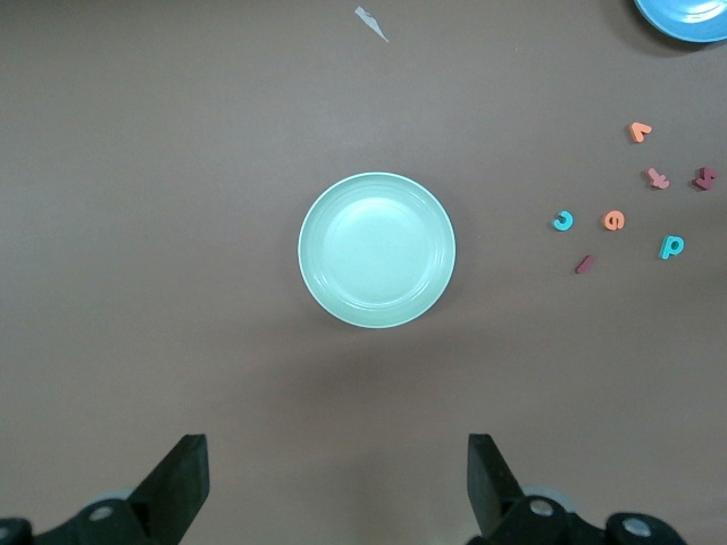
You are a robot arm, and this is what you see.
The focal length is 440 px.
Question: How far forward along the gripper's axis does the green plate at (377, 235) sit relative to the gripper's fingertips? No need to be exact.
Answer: Approximately 16 inches

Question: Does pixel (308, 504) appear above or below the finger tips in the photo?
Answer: Below

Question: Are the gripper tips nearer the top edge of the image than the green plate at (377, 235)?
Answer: No

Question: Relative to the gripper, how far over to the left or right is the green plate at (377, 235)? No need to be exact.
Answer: Right by 1 inch

